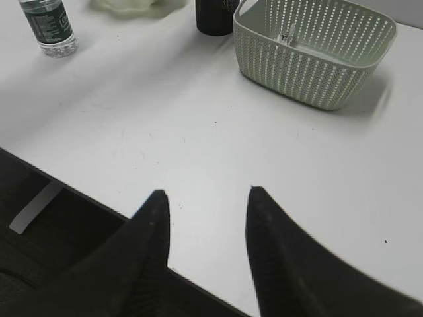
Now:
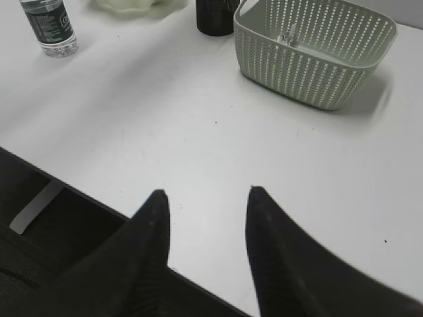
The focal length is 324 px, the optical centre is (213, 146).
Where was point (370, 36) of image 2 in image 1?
[370, 36]
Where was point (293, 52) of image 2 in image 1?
[293, 52]
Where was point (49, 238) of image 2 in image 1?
[49, 238]
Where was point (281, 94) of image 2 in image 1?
[281, 94]
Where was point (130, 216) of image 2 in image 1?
[130, 217]
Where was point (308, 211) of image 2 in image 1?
[308, 211]
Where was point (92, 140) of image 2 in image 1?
[91, 140]
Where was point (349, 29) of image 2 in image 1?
[349, 29]
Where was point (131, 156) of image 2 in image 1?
[131, 156]
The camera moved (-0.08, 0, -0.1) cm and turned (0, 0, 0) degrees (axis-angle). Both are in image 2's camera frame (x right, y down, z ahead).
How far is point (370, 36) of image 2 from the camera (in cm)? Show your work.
Match in image 1: (370, 36)
Lens distortion: small
With the camera's turn undone = (370, 36) rotated by (0, 0, 0) degrees = (370, 36)
Shift in x = 370 - 370 = 0 px, too small to triangulate
Depth ≈ 47.5 cm
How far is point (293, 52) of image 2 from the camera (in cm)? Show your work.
Match in image 1: (293, 52)
Lens distortion: small
With the camera's turn undone = (293, 52) rotated by (0, 0, 0) degrees = (293, 52)
Shift in x = 293 - 293 = 0 px, too small to triangulate
Depth ≈ 40.1 cm
